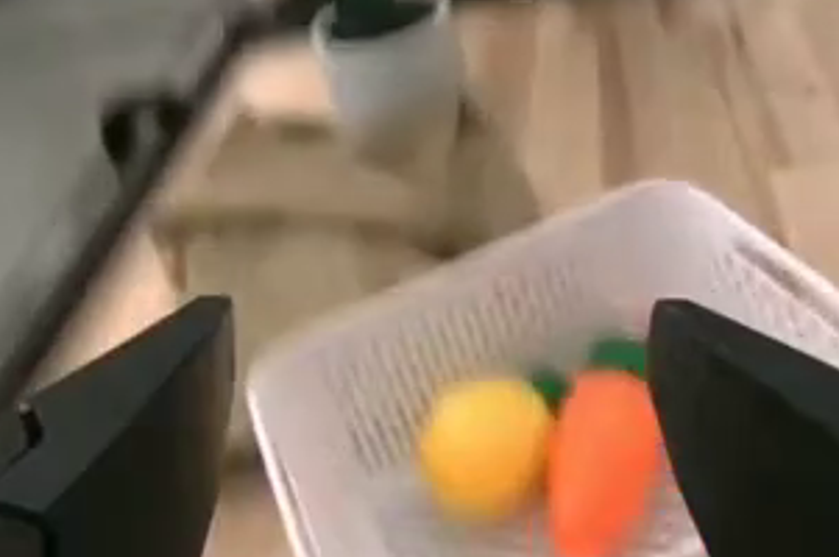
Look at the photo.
Where would you grab the orange carrot, its left or right side, to pull it out toward the nearest side edge of the image? Right
Would the orange carrot mostly fit inside a crop of the image's right half? Yes
